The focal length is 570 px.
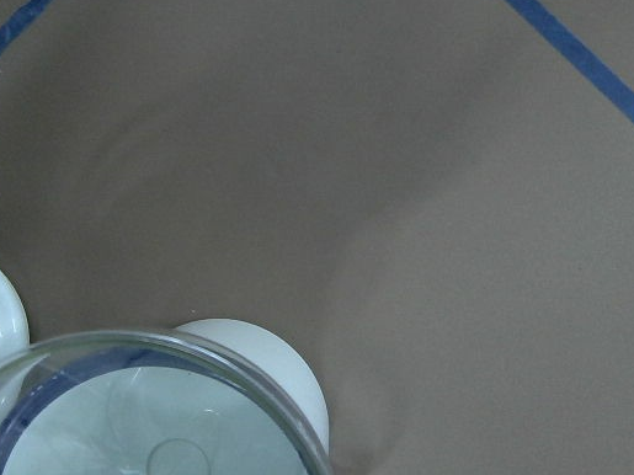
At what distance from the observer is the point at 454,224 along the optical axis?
25.9 cm

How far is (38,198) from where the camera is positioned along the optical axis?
0.267 m

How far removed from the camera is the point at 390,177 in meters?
0.260

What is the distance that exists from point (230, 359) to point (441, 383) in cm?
10.9

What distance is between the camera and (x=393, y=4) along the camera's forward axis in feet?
0.853

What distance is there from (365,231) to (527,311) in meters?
0.080

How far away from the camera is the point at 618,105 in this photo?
257mm

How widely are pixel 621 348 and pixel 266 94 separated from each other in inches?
7.66

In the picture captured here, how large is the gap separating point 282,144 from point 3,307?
148mm

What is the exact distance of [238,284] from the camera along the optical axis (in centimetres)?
26.3

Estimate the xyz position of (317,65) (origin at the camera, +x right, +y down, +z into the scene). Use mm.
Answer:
(0, -79, 261)

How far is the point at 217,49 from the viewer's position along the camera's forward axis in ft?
0.863

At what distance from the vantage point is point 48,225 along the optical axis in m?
0.267

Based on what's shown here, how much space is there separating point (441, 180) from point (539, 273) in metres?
0.060

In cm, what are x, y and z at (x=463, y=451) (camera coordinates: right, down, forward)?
(6.5, 9.5, 26.0)

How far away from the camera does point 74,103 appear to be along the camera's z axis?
265 mm

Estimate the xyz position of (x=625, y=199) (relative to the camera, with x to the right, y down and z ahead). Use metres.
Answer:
(0.136, -0.017, 0.257)

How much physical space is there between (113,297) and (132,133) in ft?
0.253
